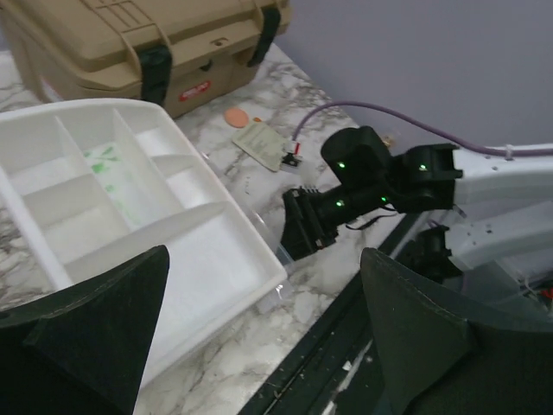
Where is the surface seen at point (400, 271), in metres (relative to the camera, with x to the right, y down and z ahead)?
(0.040, 0.020, 0.112)

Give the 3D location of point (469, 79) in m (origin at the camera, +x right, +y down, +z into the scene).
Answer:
(0.386, -0.267, 0.680)

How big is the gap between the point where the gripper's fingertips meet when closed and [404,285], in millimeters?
66

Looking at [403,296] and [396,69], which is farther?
[396,69]

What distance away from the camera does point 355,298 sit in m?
0.61

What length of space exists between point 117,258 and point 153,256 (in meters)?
0.17

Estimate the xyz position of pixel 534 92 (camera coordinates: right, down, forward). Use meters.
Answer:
(0.475, -0.223, 0.624)

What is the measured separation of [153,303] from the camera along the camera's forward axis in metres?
0.13

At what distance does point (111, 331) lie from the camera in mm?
98

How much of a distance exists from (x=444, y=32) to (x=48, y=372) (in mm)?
804

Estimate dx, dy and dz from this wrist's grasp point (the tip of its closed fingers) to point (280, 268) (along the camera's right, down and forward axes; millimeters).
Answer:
(8, 35, 175)

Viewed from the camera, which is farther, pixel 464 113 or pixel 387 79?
pixel 387 79

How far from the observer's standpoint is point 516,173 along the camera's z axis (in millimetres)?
386

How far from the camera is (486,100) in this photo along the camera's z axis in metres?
0.68

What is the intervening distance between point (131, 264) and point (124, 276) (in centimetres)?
1.3

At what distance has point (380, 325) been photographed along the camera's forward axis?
0.12 meters

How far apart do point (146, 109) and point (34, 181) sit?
12.2 cm

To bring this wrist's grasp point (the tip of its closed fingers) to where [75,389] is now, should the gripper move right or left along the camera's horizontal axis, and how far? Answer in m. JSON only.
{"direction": "left", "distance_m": 0.042}

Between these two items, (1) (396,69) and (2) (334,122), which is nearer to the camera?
(1) (396,69)

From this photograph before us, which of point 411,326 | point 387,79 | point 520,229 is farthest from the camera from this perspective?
point 387,79

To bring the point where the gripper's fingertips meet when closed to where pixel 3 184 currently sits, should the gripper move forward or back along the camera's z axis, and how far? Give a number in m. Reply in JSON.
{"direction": "forward", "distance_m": 0.084}

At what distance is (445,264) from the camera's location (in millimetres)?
541

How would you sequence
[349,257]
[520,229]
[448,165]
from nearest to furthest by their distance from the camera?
[448,165] → [520,229] → [349,257]

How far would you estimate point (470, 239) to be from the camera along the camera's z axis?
0.52 metres

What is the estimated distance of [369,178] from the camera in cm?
43.8

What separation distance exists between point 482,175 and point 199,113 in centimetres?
51.9
